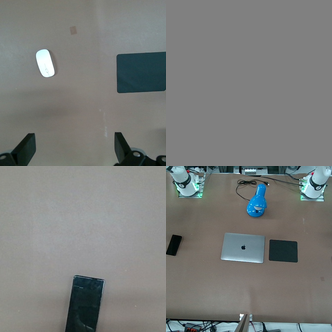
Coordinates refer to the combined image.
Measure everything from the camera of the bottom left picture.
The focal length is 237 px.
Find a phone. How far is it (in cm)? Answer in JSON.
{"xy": [85, 309], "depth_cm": 55.2}
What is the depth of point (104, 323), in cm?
56.2
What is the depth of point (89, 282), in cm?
54.4
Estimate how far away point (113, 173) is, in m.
0.527
